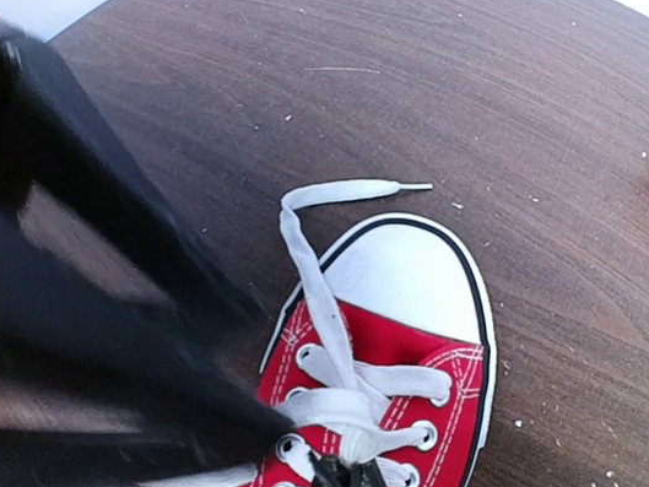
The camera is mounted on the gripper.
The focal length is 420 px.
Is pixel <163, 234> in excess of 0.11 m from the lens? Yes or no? no
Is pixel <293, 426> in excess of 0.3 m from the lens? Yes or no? no
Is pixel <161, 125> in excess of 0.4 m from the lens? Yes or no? no
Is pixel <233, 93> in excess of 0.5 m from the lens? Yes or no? no
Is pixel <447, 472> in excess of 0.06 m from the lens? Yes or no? yes
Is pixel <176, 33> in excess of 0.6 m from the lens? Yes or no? no
